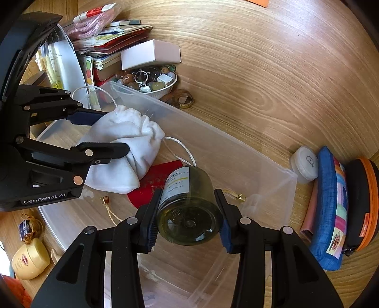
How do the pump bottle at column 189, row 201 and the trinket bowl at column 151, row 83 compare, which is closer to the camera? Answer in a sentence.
Of the pump bottle at column 189, row 201 and the trinket bowl at column 151, row 83, nearest the camera position is the pump bottle.
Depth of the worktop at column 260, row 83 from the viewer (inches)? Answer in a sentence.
The range from the camera to the worktop at column 260, row 83 is 7.2 in.
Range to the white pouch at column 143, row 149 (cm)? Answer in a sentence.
From the viewpoint of this photo, the white pouch at column 143, row 149 is 14.3 cm away.
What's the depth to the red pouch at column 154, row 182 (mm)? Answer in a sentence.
The camera is separated from the red pouch at column 154, row 182 by 161 mm.
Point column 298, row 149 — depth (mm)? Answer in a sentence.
The depth of point column 298, row 149 is 207 mm.
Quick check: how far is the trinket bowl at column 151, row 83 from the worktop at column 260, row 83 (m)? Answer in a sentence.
A straight line from the trinket bowl at column 151, row 83 to the worktop at column 260, row 83 would be 0.168 m long.
